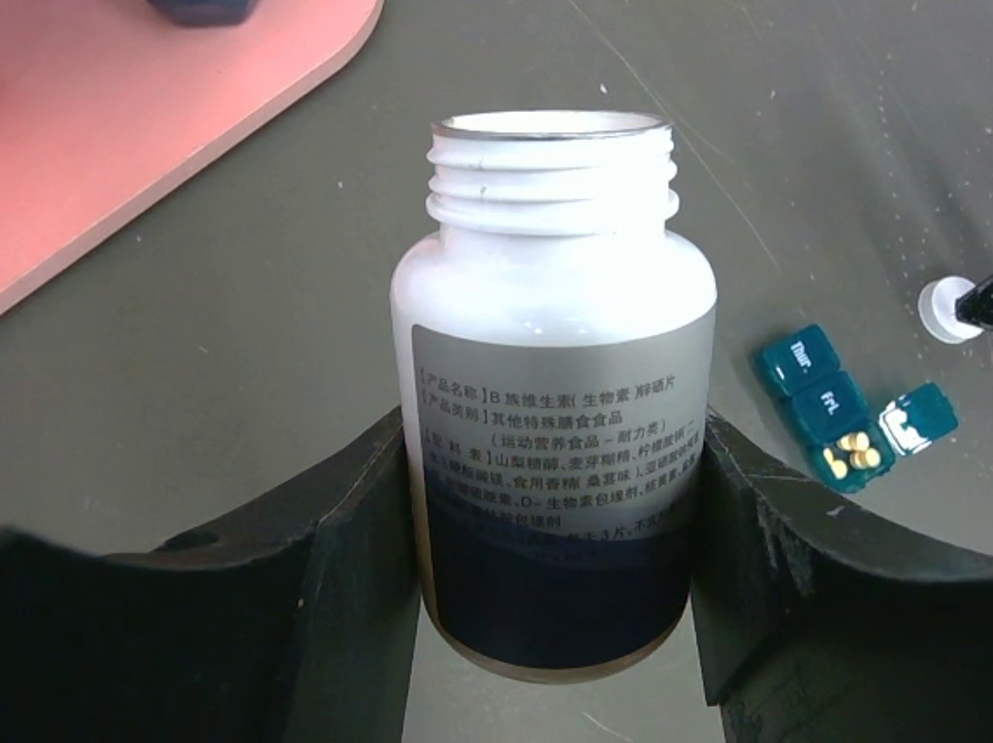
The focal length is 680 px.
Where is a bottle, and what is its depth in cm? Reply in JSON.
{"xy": [552, 314], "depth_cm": 8.6}
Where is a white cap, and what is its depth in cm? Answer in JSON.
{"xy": [939, 297], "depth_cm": 40.8}
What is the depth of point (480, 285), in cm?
8.8
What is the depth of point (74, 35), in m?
0.343
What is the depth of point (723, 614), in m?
0.104
